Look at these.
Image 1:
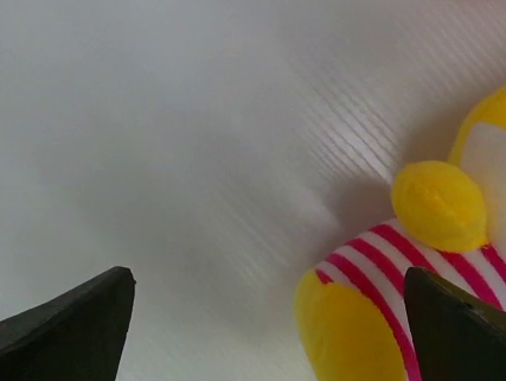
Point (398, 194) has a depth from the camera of 18.2 cm.
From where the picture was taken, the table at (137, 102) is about 23.4 cm away.
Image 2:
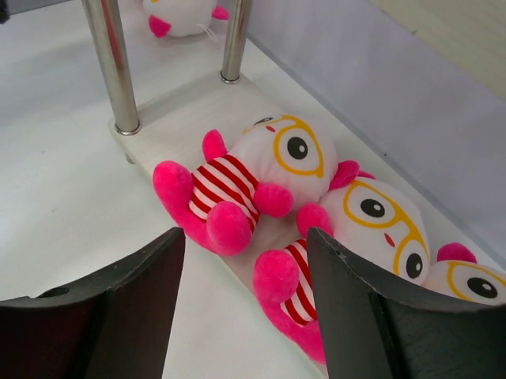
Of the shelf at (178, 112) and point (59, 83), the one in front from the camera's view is the shelf at (178, 112).
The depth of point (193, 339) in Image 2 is 32.7 cm.
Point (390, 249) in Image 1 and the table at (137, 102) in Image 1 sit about 14.0 cm from each other.
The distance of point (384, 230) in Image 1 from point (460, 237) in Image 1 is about 3.1 cm.
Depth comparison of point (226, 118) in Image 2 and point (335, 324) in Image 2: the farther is point (226, 118) in Image 2.
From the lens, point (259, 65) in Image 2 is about 55.5 cm away.
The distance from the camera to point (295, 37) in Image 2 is 54.3 cm.
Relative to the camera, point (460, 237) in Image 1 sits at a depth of 17.0 cm.
